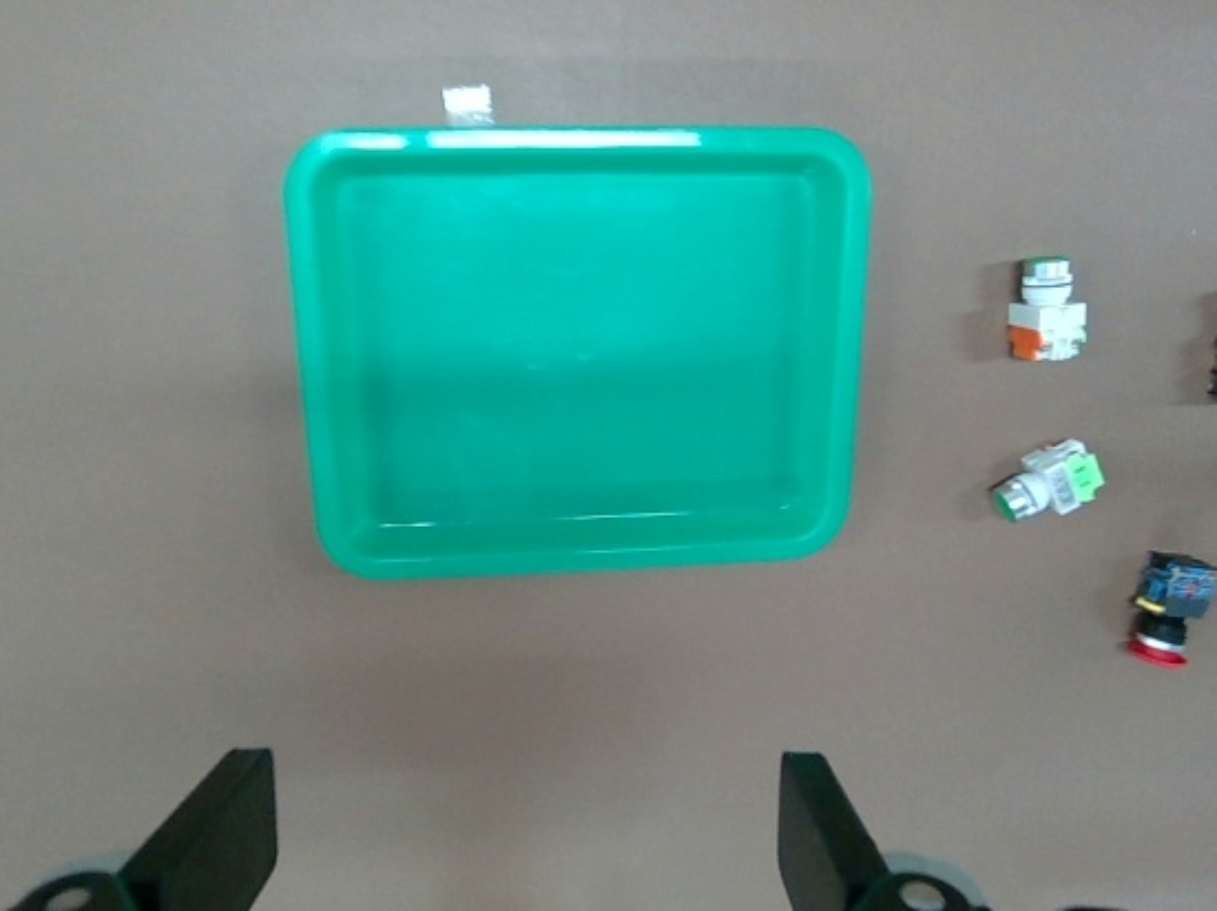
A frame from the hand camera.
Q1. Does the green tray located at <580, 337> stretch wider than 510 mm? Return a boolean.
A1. False

